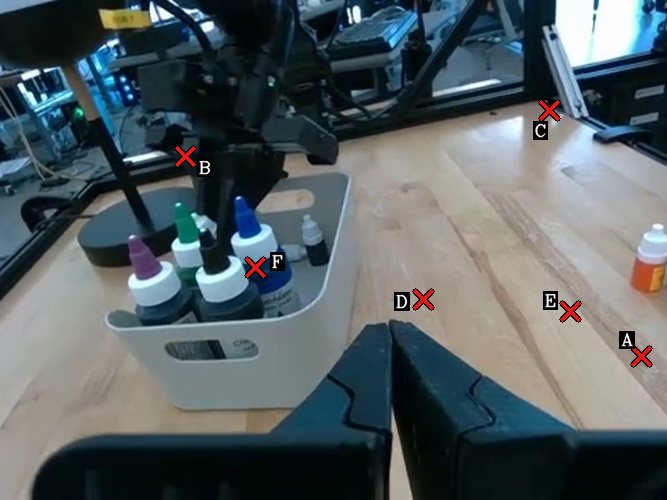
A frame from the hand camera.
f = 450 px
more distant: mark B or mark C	mark C
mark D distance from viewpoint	35.4 cm
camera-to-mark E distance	30.9 cm
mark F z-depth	27.8 cm
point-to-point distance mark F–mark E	21.8 cm
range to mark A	26.6 cm
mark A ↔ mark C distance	49.1 cm
